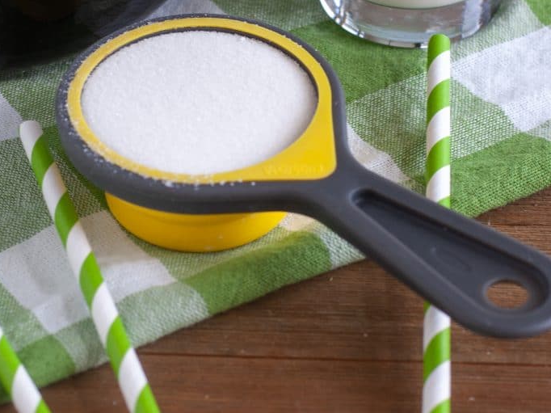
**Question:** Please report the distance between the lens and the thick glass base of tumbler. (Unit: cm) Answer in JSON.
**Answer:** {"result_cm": 52.5}

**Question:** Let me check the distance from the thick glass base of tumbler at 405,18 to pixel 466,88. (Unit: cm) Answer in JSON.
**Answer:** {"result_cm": 3.1}

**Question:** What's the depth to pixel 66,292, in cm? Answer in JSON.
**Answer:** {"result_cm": 45.6}

